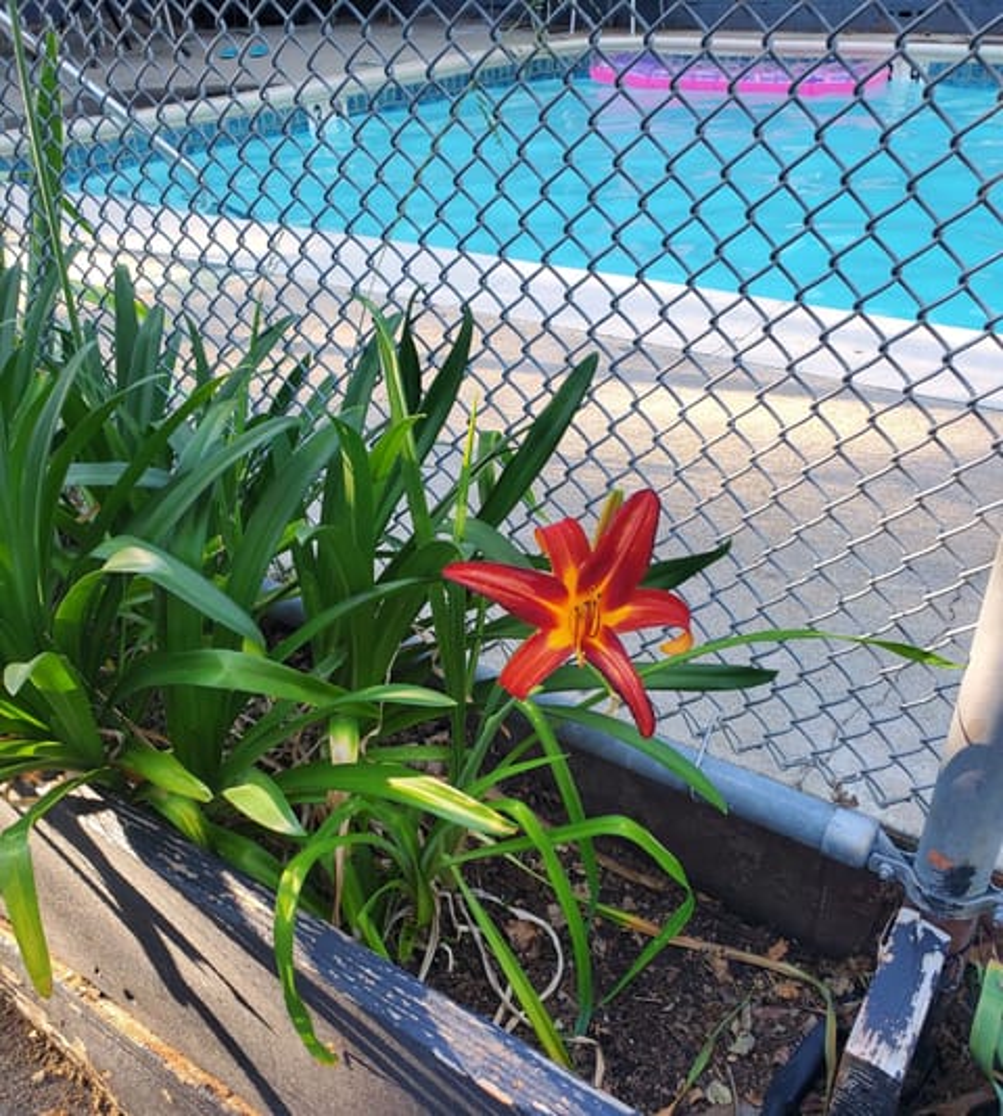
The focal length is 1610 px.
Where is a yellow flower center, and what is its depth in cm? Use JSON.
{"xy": [586, 623], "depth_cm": 76.0}
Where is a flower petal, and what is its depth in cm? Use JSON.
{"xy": [623, 550], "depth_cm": 75.2}
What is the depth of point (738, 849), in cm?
100.5
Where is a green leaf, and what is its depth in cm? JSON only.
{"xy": [818, 636], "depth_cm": 85.1}
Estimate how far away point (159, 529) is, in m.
0.895
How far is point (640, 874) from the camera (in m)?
1.038
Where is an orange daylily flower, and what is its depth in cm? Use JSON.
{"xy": [584, 602], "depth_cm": 76.1}
